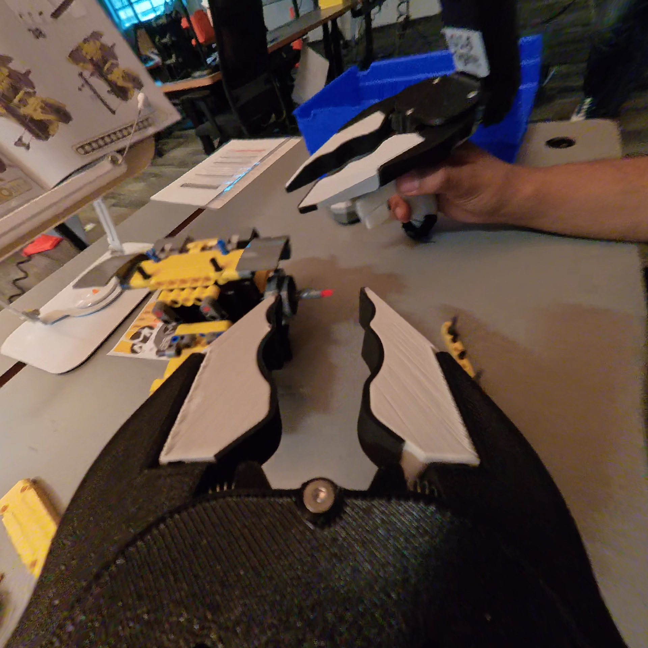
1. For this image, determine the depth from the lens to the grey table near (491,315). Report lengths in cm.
24 cm.
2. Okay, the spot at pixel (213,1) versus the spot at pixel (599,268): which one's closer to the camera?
The spot at pixel (599,268).
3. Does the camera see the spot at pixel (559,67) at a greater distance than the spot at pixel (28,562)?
Yes.
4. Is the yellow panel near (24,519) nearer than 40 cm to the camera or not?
Yes.
